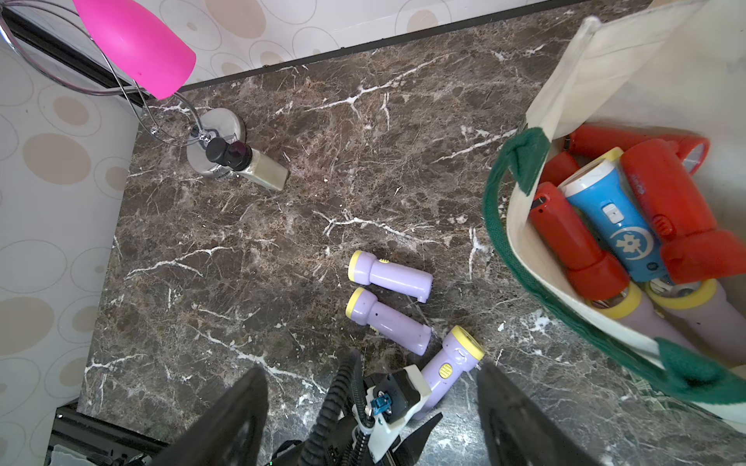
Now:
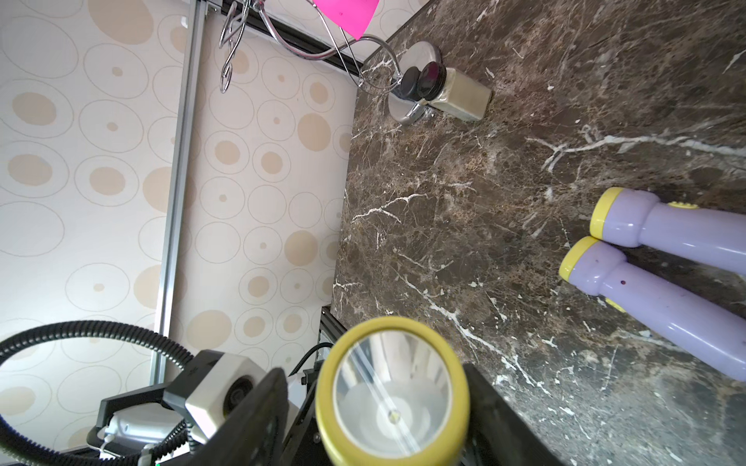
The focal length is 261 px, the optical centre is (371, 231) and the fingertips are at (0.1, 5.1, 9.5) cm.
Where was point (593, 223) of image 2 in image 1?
[349, 271]
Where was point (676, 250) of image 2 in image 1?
[383, 284]
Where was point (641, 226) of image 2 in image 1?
[369, 272]
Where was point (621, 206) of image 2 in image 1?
[361, 261]
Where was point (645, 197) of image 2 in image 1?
[370, 256]
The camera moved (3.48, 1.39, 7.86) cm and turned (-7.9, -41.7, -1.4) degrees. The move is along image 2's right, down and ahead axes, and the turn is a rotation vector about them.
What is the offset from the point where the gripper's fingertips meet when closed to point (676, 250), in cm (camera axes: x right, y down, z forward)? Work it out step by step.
Same point in image 1: (383, 284)
Lens distortion: small
Corrected for the turn = (383, 284) rotated by (7.9, 41.7, 1.4) degrees = (621, 262)
Disparity in x = 621 - 676 = -55 px
Pixels from centre = 621 - 371 = 250 px
Depth = (focal length * move right - pixels from centre * move ahead) / disparity = (261 * 3.48 - 250 * 7.86) / (-55) = (908.28 - 1965) / (-55) = -1056.72 / (-55) = 19.2 cm
Right of the camera = (x - centre x) * depth / focal length = (676 - 371) * 19.2 / 261 = 22.4 cm
Down from the camera = (y - centre y) * depth / focal length = (250 - 231) * 19.2 / 261 = 1.4 cm
Offset = (right, down, depth) - fingertips = (22.4, 1.4, 19.2) - (0.1, 5.1, 9.5) = (22.3, -3.7, 9.7) cm
If I closed now, would that point be between the fingertips? no
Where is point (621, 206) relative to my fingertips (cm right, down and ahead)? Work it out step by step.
Same point in image 1: (361, 261)
Lens distortion: small
Corrected for the turn = (361, 261) rotated by (7.9, 41.7, 1.4) degrees = (585, 229)
Disparity in x = 585 - 621 = -36 px
Pixels from centre = 585 - 371 = 214 px
Depth = (focal length * move right - pixels from centre * move ahead) / disparity = (261 * 3.48 - 214 * 7.86) / (-36) = (908.28 - 1682.04) / (-36) = -773.76 / (-36) = 21.5 cm
Right of the camera: about 20.7 cm
Down from the camera: about -1.9 cm
Offset = (right, down, depth) - fingertips = (20.7, -1.9, 21.5) - (0.1, 5.1, 9.5) = (20.6, -7.0, 12.0) cm
If I closed now, would that point be between the fingertips? no
